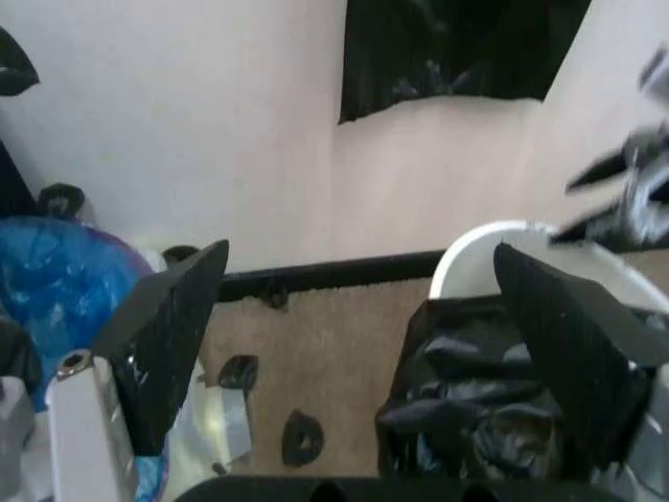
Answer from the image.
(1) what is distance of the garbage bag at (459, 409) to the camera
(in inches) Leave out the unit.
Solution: 9.7
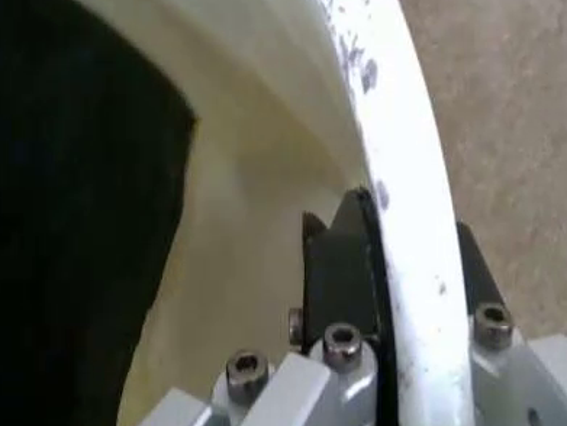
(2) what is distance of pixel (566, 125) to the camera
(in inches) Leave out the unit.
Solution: 13.2
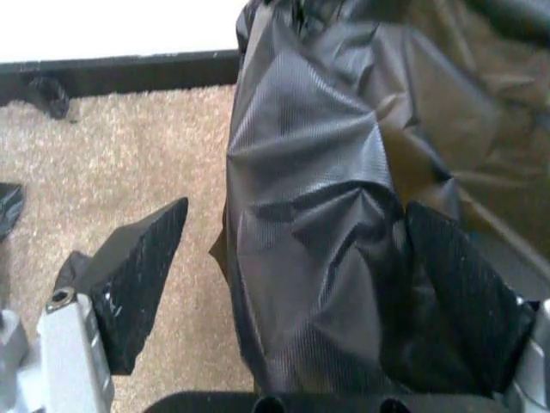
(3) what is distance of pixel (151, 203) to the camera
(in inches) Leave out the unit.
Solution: 15.0
